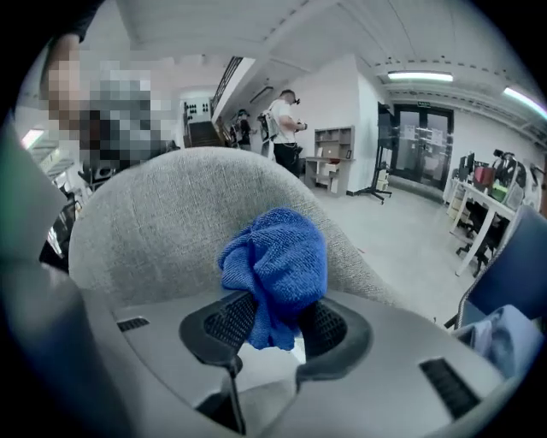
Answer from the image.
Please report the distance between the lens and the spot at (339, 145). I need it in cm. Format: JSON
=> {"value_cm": 216.4}
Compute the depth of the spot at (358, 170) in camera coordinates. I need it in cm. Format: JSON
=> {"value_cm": 222.3}
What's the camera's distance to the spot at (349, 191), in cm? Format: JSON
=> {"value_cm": 241.2}
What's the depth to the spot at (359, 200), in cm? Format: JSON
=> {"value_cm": 219.9}
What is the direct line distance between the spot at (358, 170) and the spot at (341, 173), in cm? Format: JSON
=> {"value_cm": 44.7}
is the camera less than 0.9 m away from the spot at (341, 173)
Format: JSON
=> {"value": false}
